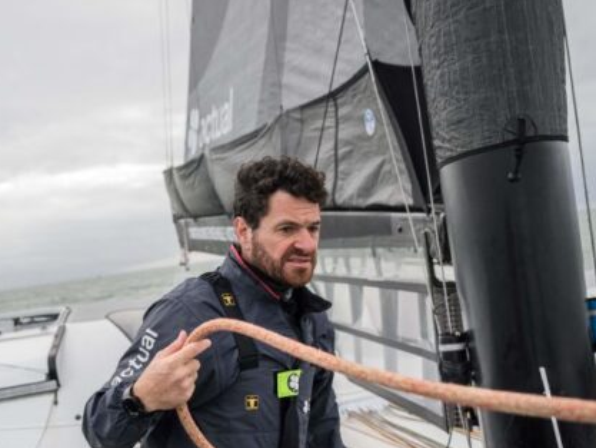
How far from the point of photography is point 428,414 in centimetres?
310

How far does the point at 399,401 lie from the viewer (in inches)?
133

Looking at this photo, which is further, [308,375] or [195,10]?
[195,10]

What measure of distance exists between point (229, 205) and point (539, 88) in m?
3.73

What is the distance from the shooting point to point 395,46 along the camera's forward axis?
3.44 metres

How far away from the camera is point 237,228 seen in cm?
176

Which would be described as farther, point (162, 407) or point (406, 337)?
point (406, 337)

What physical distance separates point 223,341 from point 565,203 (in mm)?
1159

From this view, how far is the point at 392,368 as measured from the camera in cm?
407

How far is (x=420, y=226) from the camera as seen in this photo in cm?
287

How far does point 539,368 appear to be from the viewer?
159 centimetres

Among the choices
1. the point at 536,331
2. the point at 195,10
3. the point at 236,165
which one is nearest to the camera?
the point at 536,331

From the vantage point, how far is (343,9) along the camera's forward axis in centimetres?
360

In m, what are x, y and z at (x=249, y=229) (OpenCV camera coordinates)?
(-0.17, 0.02, 1.73)

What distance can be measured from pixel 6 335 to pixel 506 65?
457cm

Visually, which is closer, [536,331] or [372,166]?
[536,331]

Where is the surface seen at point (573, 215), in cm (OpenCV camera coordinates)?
(88, -2, 170)

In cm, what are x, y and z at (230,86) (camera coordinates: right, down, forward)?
(-78, -155, 574)

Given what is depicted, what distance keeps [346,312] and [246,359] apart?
335cm

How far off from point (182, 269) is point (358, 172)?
549 cm

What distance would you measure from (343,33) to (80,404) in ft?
11.0

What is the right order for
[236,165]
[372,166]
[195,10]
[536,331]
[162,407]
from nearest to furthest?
[162,407] → [536,331] → [372,166] → [236,165] → [195,10]

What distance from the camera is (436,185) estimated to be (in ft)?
9.46
